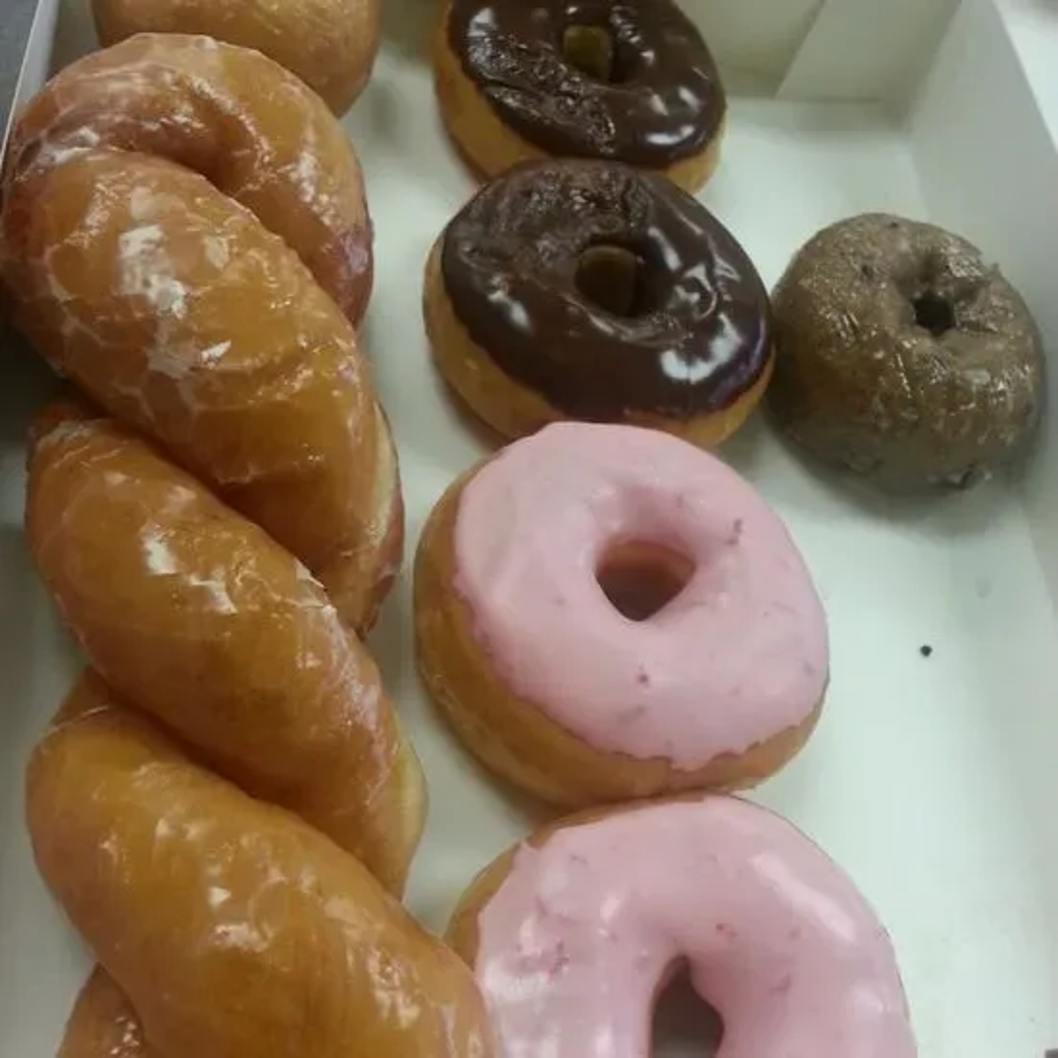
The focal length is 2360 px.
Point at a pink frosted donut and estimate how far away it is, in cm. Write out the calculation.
Location: (616, 620)
Edge pixels: (428, 531), (816, 708)
Apparent size = sqrt((816 - 428)**2 + (708 - 531)**2) = 426 px
Real size ~ 9.6 cm
Distance = focal length * real size / apparent size = 2360 * 9.6 / 426 = 53.2 cm
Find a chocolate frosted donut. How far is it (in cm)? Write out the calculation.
Location: (599, 306)
Edge pixels: (429, 264), (768, 345)
Apparent size = sqrt((768 - 429)**2 + (345 - 264)**2) = 349 px
Real size ~ 8.6 cm
Distance = focal length * real size / apparent size = 2360 * 8.6 / 349 = 58.2 cm
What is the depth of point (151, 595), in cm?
45.3
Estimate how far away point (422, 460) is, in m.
0.583
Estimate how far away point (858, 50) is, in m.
0.703
